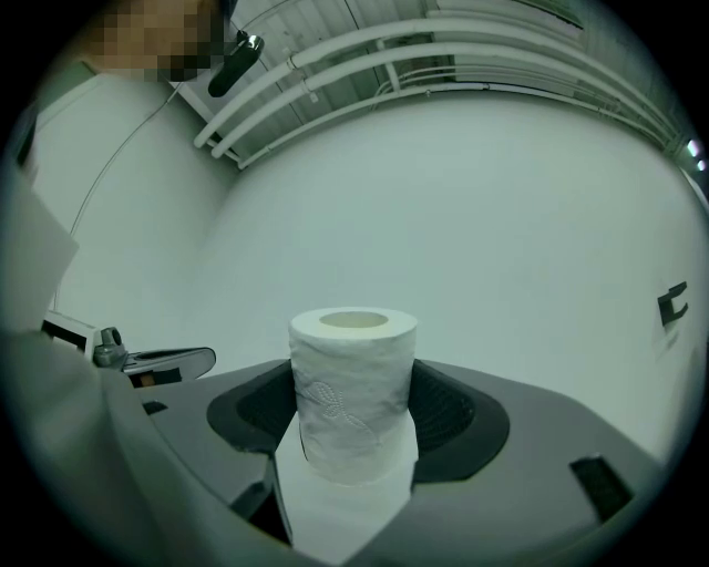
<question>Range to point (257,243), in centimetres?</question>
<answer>Approx. 65.5cm.</answer>
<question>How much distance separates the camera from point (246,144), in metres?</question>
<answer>Approx. 1.052m.</answer>
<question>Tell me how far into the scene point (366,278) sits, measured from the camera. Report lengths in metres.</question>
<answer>Approx. 0.423m.</answer>
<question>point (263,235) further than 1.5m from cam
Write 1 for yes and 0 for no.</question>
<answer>0</answer>
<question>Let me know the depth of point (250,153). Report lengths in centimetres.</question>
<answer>Approx. 111.0cm.</answer>
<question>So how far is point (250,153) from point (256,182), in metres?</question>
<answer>Approx. 0.515m.</answer>
